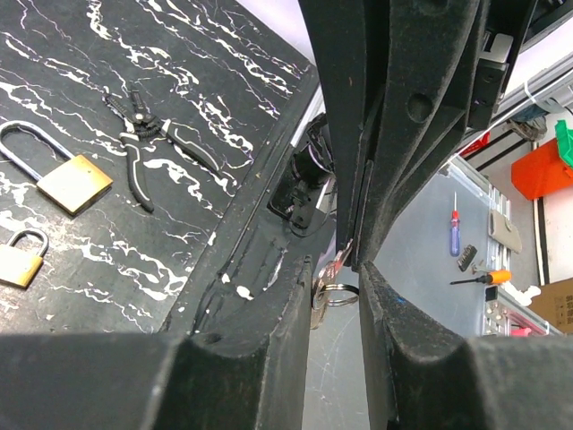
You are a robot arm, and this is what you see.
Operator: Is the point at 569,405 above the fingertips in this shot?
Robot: No.
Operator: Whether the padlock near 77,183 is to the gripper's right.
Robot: No.
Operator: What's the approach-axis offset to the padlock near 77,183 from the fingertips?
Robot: 21.5 centimeters forward.
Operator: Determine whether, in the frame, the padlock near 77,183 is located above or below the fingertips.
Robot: Above.
